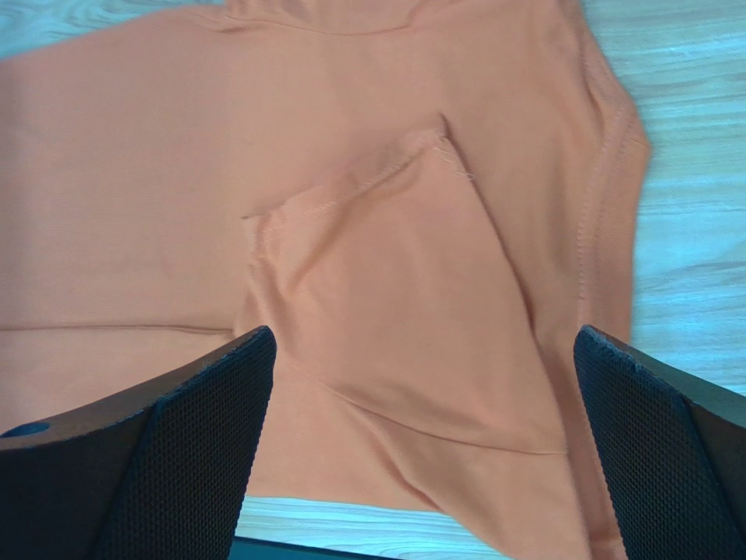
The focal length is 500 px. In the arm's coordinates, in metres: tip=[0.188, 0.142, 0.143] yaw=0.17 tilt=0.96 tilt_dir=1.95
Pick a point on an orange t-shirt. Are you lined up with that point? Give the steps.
Orange t-shirt: at (340, 172)
Going straight down, the gripper lands at: (501, 320)
Gap right in the picture ≈ -0.097 m
Gap up in the picture ≈ 0.091 m
Picture right, in the arm's axes = (cos(yaw), sin(yaw)) = (cos(0.17), sin(0.17)) = (0.986, 0.169)
Picture up, in the arm's axes = (-sin(yaw), cos(yaw)) = (-0.169, 0.986)
Move = gap right × picture right + gap up × picture up = -0.097 × (0.986, 0.169) + 0.091 × (-0.169, 0.986) = (-0.111, 0.073) m
New position = tip + move = (0.188, 0.142) + (-0.111, 0.073) = (0.077, 0.215) m
Length of the move = √((-0.111)² + 0.073²) = 0.133 m
Lined up (within 0.02 m)? 0.133 ≥ 0.02, so no
